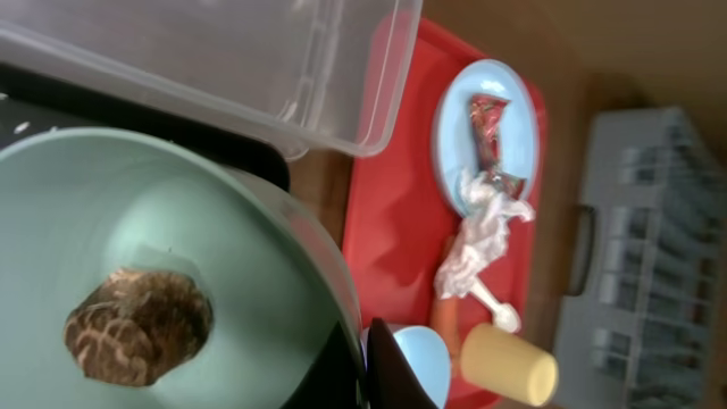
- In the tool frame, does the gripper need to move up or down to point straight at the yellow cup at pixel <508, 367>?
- For pointing at the yellow cup at pixel <508, 367>, the required vertical shift in the gripper frame is down.
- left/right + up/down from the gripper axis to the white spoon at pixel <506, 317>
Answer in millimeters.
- It's 179 millimeters to the right and 259 millimeters down.
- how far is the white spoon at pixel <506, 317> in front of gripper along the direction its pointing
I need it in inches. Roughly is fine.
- Around 11 inches forward.
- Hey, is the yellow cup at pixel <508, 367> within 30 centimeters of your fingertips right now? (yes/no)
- no
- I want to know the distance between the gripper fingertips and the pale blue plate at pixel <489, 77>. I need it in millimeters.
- My estimate: 385 millimeters.
